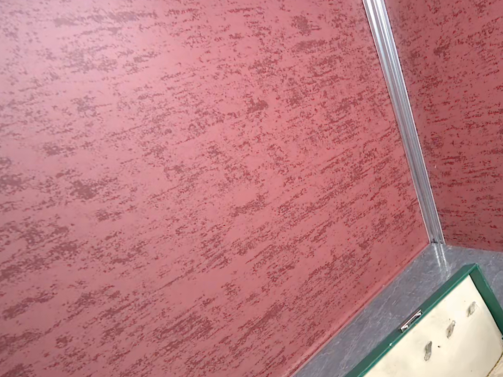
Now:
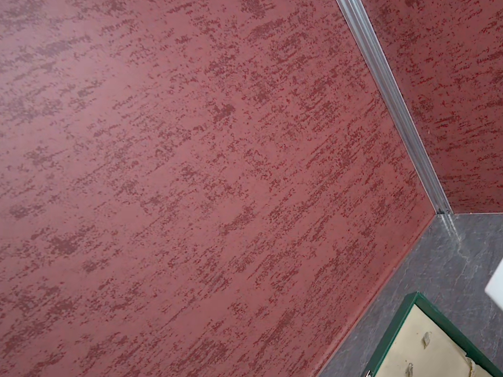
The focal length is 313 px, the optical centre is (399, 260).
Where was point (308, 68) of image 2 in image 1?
[339, 87]
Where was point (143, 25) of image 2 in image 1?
[205, 16]
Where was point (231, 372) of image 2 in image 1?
[210, 351]
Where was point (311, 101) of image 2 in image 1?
[336, 116]
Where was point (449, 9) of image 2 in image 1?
[471, 65]
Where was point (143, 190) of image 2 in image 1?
[170, 157]
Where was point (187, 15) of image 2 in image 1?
[244, 18]
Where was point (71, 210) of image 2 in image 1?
[100, 159]
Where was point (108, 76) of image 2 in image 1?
[164, 50]
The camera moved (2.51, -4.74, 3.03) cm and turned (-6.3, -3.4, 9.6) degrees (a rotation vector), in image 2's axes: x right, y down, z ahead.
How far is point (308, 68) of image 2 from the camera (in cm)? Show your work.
In image 1: (339, 87)
Lens distortion: small, but non-square pixels can throw off triangulation
Estimated depth ≈ 62.5 cm
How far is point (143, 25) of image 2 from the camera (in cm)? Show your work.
In image 1: (205, 16)
Lens distortion: small, but non-square pixels can throw off triangulation
Estimated depth ≈ 44.3 cm
